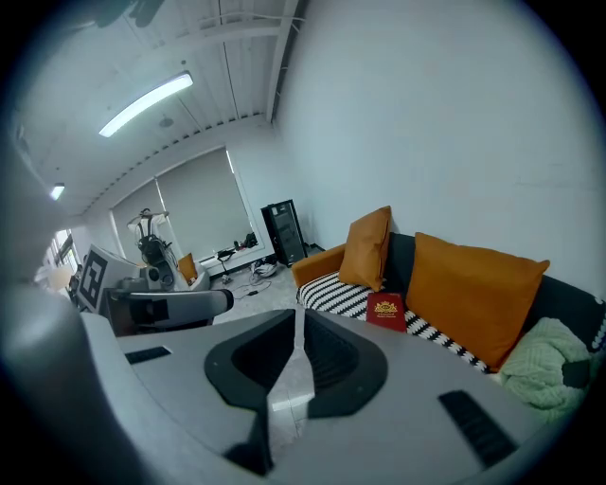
Question: How far away does point (x=395, y=122) sit from the point where this was shot? Measure in m. Return JSON.
Answer: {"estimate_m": 0.54}

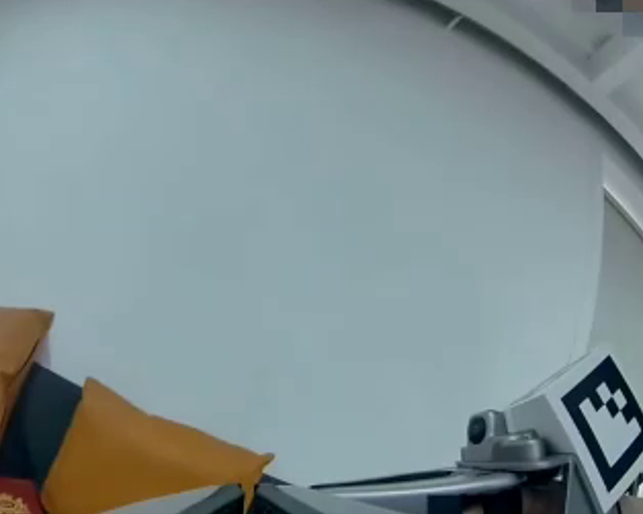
Question: How far away does point (x=23, y=445) sit from the point where this was shot? Measure in m. Return JSON.
Answer: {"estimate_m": 0.50}

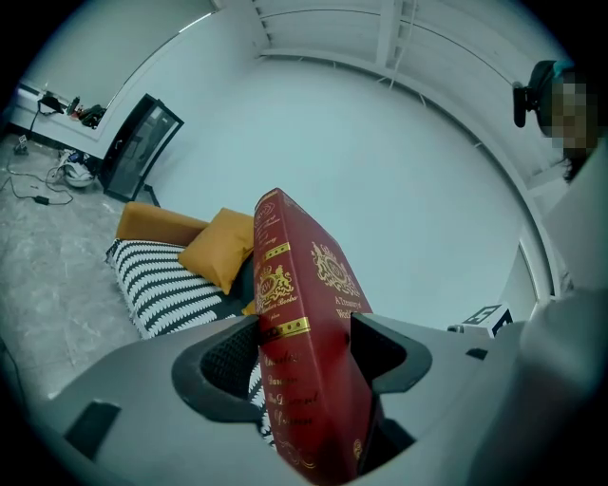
Question: How far away does point (x=346, y=239) sit from the point where this was shot? Measure in m. Return JSON.
Answer: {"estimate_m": 0.88}

